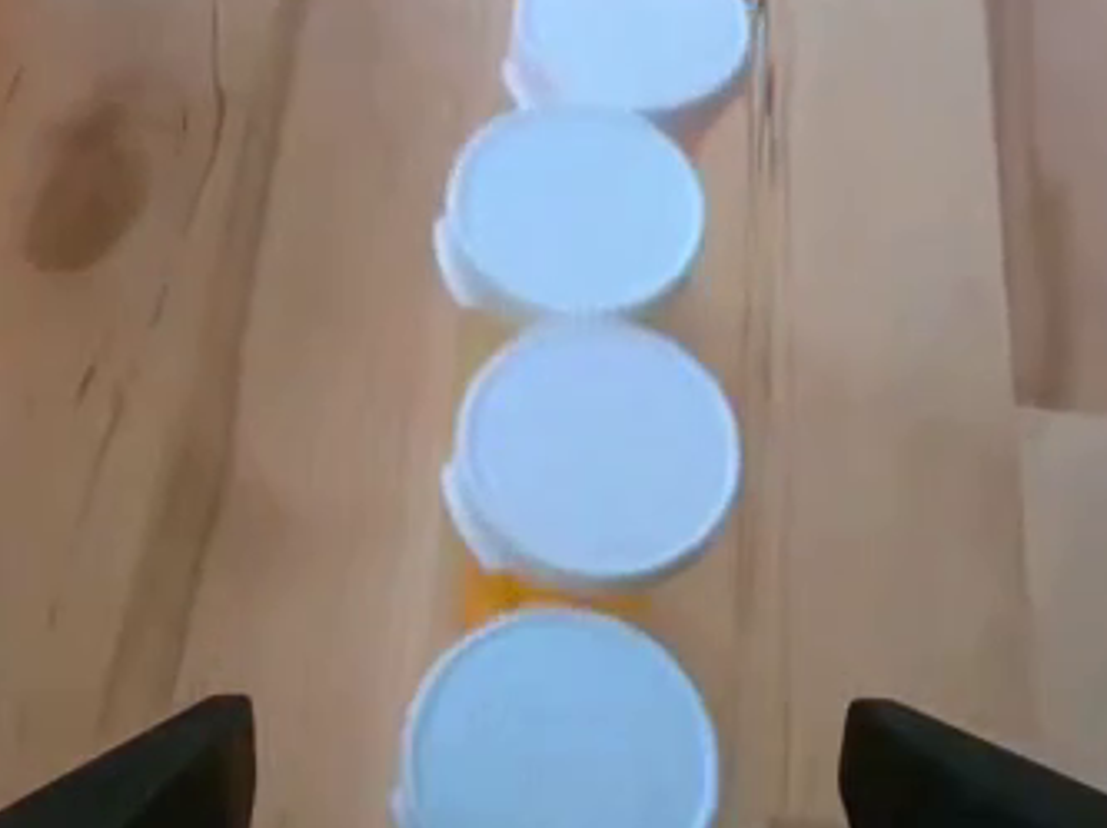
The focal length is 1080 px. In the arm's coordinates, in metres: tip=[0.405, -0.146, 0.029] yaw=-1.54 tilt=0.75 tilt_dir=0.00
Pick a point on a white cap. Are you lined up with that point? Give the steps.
White cap: at (556, 766)
Going straight down, the gripper lands at: (572, 752)
Offset right in the picture ≈ -0.003 m
Offset up in the picture ≈ -0.006 m
Picture right, in the arm's axes = (cos(yaw), sin(yaw)) = (cos(-1.54), sin(-1.54)) = (0.031, -1.000)
Picture up, in the arm's axes = (-sin(yaw), cos(yaw)) = (1.000, 0.031)
Move = offset right * picture right + offset up * picture up = -0.003 * (0.031, -1.000) + (-0.006) * (1.000, 0.031) = (-0.006, 0.003) m
Goal = tip + move = (0.405, -0.146) + (-0.006, 0.003) = (0.399, -0.143) m
Distance to move = sqrt((-0.006)^2 + 0.003^2) = 0.007 m
Lined up (within 0.02 m)? 0.007 < 0.02, so yes
